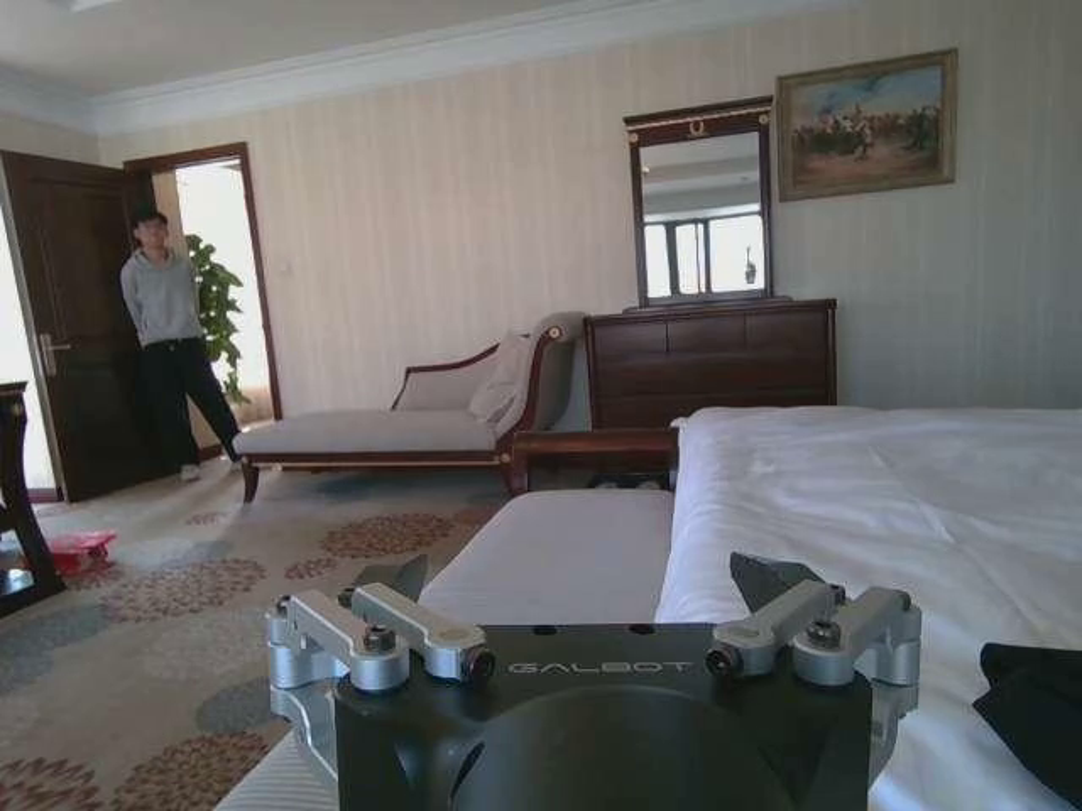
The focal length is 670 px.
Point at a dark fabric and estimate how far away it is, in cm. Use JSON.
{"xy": [178, 370], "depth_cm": 422.8}
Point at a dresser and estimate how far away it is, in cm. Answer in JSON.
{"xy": [666, 362], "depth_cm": 321.3}
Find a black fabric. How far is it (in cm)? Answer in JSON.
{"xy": [1032, 705], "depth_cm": 40.7}
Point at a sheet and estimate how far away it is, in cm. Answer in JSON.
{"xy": [952, 507], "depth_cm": 87.3}
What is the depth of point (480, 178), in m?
3.77
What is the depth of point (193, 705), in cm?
169.0
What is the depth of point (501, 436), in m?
3.21
